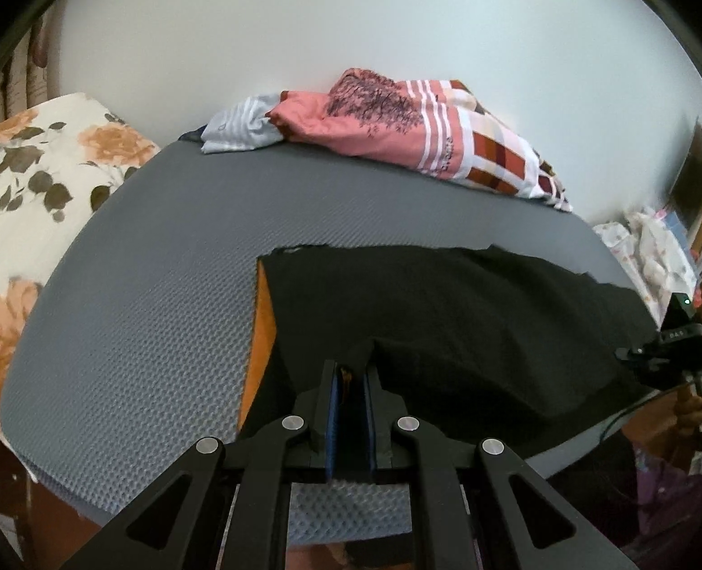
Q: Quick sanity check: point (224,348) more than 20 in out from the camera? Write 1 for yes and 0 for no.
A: 0
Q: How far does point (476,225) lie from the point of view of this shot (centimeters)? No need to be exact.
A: 39 cm, roughly.
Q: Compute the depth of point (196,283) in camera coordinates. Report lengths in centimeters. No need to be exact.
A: Point (196,283) sits about 21 cm away.
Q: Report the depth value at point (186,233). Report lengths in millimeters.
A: About 254 mm.
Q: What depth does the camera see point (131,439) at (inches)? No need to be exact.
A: 5 in, roughly.
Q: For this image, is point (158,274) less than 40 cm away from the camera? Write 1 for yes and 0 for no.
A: 1
